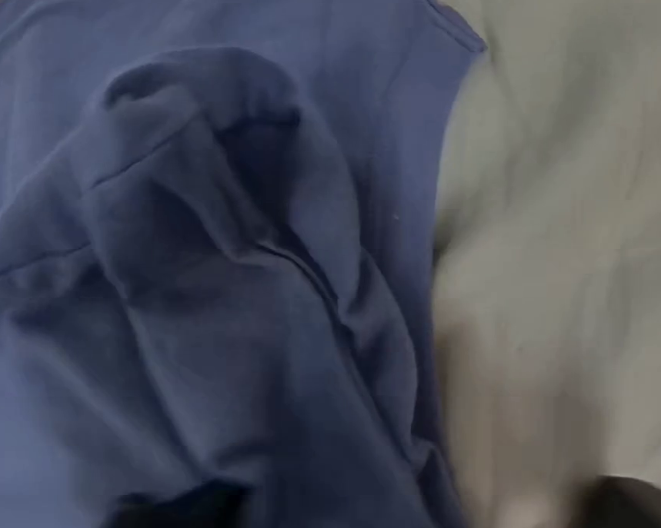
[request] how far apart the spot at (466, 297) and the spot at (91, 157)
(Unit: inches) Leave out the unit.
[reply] 4.4
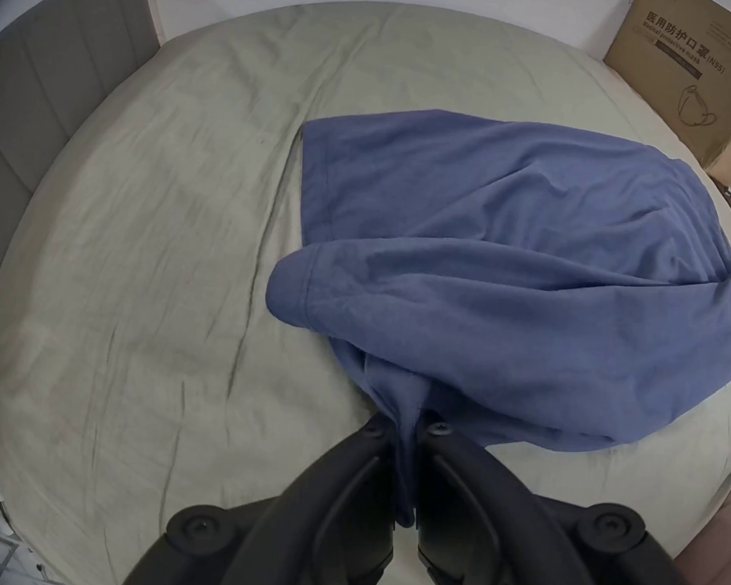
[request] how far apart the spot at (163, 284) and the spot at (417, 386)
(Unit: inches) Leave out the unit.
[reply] 6.9
